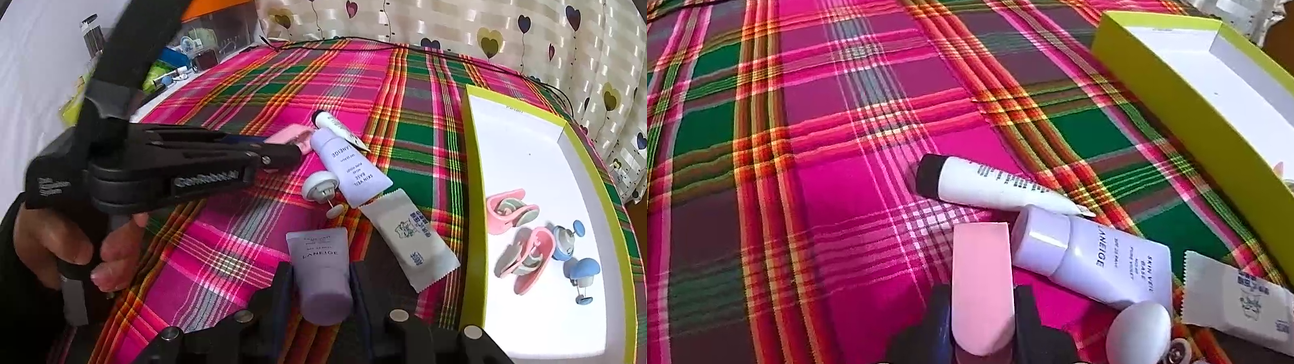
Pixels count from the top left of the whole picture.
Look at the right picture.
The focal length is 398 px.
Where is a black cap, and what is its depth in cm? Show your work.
Position in the image: (930, 176)
Edge pixels: (925, 196), (933, 155)
Size in pixels = sqrt((933 - 925)^2 + (196 - 155)^2) = 42 px
Physical size ≈ 1.7 cm
Depth = focal length * physical size / size in pixels = 398 * 1.7 / 42 = 16.1 cm
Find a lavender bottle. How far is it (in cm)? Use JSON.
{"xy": [1091, 259], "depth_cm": 13.1}
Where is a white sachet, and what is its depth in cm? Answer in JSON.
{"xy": [1240, 304], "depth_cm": 13.6}
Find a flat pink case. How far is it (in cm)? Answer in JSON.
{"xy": [982, 266], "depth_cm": 11.8}
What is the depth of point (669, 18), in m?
0.267
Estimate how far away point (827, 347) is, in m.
0.117
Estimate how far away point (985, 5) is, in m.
0.304
